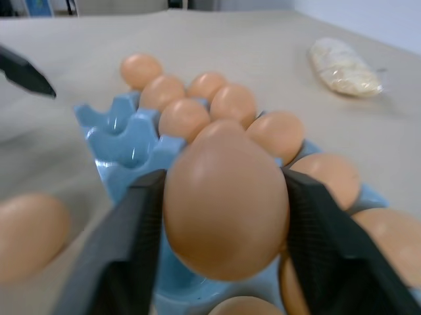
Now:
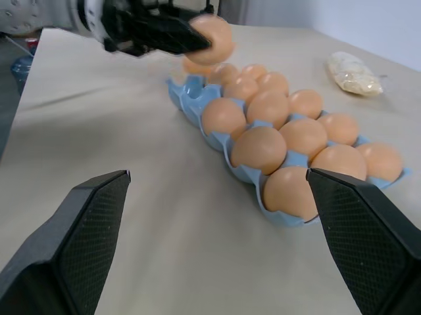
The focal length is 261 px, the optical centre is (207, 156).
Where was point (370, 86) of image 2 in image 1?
[365, 86]
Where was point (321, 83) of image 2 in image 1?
[305, 81]
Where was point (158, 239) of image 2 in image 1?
out of view
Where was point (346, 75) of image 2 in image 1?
[334, 73]
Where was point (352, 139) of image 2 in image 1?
[350, 195]
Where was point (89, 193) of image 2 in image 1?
on the gripper
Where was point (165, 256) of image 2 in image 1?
out of view
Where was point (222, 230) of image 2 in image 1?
out of view
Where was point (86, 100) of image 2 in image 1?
out of view
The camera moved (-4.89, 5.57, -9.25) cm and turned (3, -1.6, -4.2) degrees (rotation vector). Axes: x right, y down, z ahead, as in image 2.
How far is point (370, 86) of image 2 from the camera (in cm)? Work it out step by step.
Same point in image 1: (365, 86)
Lens distortion: small
Without the rotation = (365, 86) rotated by (-3, 1.6, 4.2) degrees = (377, 111)
Parallax in y = 111 - 86 = 25 px
Pixels from centre = 111 - 156 = -45 px
Depth = (focal length · move down - pixels from centre · move ahead) / parallax = (261 · 5.57 - (-45) · (-9.25)) / 25 = (1453.77 - 416.25) / 25 = 1037.52 / 25 = 41.5 cm
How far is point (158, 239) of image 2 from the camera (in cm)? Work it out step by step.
Same point in image 1: out of view, so can't triangulate
Depth ≈ 18.6 cm
